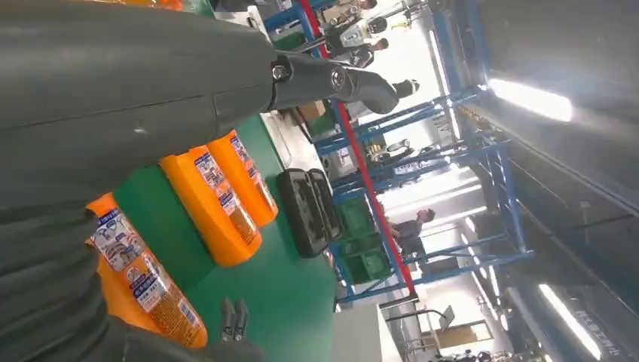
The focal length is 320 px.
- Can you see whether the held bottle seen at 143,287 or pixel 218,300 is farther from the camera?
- Pixel 218,300.
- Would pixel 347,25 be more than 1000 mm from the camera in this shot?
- Yes.
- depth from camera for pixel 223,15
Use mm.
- 903 mm.
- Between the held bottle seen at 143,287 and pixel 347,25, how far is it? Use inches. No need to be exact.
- 133 in.
